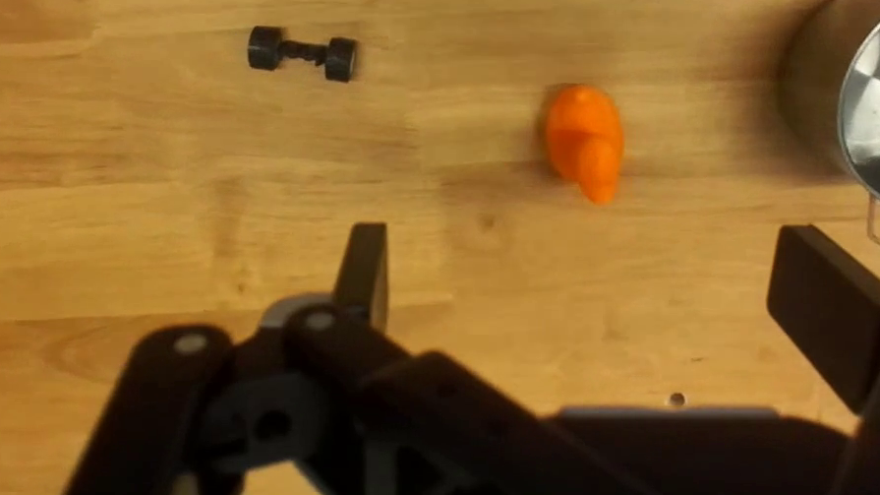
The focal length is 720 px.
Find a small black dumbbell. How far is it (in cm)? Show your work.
Pixel: (304, 50)
Endpoints: (247, 45), (356, 62)
Apparent size = sqrt((356 - 247)^2 + (62 - 45)^2) = 110 px
Actual size ≈ 5.3 cm
Depth = focal length * actual size / apparent size = 720 * 5.3 / 110 = 34.7 cm
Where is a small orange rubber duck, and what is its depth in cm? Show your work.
Pixel: (581, 135)
Endpoints: (543, 144), (623, 144)
Apparent size = 623 - 543 = 80 px
Actual size ≈ 3.8 cm
Depth = focal length * actual size / apparent size = 720 * 3.8 / 80 = 34.2 cm
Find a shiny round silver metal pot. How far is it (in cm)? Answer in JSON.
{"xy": [822, 81], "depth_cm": 31.5}
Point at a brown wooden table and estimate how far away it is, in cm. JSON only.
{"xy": [108, 249], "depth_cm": 40.1}
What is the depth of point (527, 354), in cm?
40.7
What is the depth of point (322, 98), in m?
0.37
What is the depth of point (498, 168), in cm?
37.7
